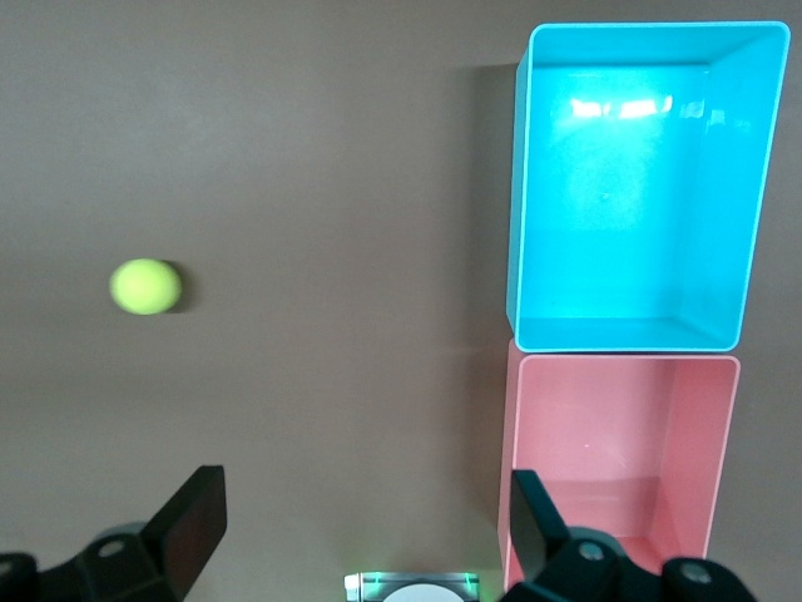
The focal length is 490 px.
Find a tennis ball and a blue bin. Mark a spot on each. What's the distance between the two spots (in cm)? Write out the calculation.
Tennis ball: pixel (145, 285), depth ≈ 56.3 cm
Blue bin: pixel (644, 119), depth ≈ 55.4 cm
Offset in the image plane ≈ 60.9 cm
Depth offset = 56.3 − 55.4 = 0.9 cm
Total distance = √(offset in the image plane² + depth offset²) = √(60.9² + 0.9²) = 60.9 cm
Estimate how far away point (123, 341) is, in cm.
63.0
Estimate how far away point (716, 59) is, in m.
0.52
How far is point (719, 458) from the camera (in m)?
0.55
